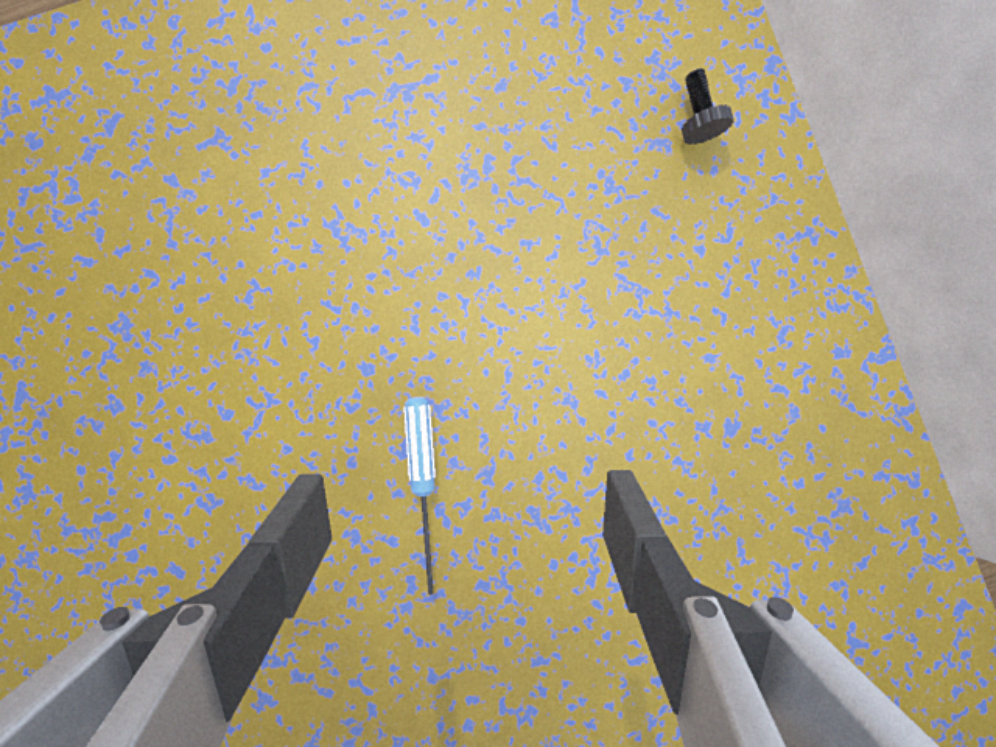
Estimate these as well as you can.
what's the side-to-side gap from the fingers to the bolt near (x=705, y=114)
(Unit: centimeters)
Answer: Right by 13.4 cm.
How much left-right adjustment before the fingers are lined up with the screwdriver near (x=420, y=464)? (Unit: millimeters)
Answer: Left by 35 mm.
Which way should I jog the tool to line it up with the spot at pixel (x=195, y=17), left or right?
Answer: Left.
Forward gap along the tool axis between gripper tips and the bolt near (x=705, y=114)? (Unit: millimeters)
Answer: 178 mm.
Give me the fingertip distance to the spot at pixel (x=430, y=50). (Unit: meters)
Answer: 0.294 m.
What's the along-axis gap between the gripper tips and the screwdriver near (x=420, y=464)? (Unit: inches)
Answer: 4.5 in.
